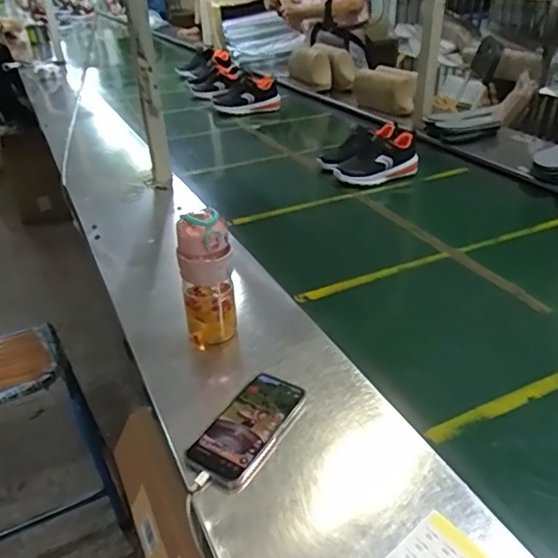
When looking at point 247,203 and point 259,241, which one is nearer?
point 259,241

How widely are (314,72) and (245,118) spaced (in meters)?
0.36

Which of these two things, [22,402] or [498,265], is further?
[22,402]

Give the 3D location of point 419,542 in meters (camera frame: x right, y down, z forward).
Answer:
(0.133, 0.249, 0.503)

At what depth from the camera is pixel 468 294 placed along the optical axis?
2.914ft

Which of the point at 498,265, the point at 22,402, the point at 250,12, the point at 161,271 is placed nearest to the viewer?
the point at 161,271

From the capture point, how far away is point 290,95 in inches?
77.51

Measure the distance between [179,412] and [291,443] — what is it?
0.16 meters

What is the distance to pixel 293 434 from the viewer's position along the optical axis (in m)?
0.63

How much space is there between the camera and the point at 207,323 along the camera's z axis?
0.77 metres

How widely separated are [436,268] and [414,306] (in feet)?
0.35

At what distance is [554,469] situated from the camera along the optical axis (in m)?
0.61

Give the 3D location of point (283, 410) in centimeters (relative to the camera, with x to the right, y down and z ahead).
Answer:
(0.6, 16.1, 65.2)

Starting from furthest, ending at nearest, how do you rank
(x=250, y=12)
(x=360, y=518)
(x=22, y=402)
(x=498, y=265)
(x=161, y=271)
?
(x=250, y=12)
(x=22, y=402)
(x=498, y=265)
(x=161, y=271)
(x=360, y=518)

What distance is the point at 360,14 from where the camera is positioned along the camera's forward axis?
218.6 cm

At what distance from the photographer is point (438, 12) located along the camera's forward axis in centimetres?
143.3

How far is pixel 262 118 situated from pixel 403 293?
1.20 m

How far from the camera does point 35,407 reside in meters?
1.58

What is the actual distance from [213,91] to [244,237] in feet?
3.49

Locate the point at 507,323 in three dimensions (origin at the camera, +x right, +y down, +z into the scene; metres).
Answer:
(0.364, 0.071, 0.845)

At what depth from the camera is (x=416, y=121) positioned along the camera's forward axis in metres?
1.60

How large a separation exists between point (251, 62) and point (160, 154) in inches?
53.43

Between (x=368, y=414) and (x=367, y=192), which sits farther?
(x=367, y=192)
